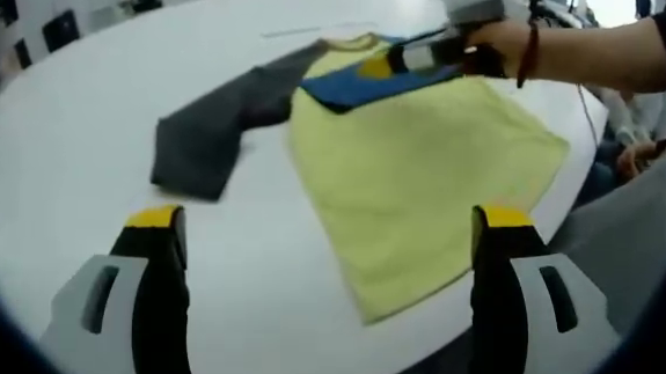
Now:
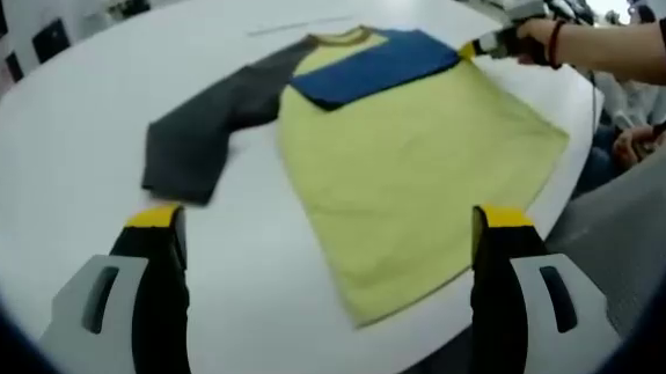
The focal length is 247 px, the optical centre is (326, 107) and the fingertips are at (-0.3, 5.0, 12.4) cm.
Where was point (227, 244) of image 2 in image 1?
[236, 240]
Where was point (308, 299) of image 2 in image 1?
[317, 294]
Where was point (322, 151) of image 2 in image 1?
[331, 152]
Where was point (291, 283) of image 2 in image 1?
[300, 278]
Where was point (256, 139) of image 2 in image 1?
[267, 138]
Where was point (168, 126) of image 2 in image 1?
[179, 123]
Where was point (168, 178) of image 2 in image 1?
[177, 174]
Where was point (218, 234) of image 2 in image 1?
[227, 230]
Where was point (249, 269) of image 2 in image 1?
[258, 264]
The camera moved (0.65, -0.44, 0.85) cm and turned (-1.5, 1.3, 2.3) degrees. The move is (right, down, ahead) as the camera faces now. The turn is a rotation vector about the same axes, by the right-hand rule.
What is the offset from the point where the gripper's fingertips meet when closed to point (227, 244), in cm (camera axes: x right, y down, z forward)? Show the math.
Same point in image 1: (236, 240)
Lens distortion: too large to triangulate
Depth ≈ 17.4 cm
Right of the camera ≈ -8.4 cm
Down from the camera ≈ 11.8 cm
From the fingertips = (right, down, depth) - fingertips = (-8.4, 11.8, 17.4) - (-0.3, 5.0, 12.4) = (-8.1, 6.8, 5.0) cm
If I closed now, would that point be between the fingertips? no
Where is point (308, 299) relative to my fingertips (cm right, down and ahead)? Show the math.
Same point in image 1: (317, 294)
Lens distortion: too large to triangulate
Depth ≈ 14.1 cm
Right of the camera ≈ -1.3 cm
Down from the camera ≈ 14.3 cm
From the fingertips = (right, down, depth) - fingertips = (-1.3, 14.3, 14.1) - (-0.3, 5.0, 12.4) = (-1.0, 9.3, 1.7) cm
If I closed now, would that point be between the fingertips? no
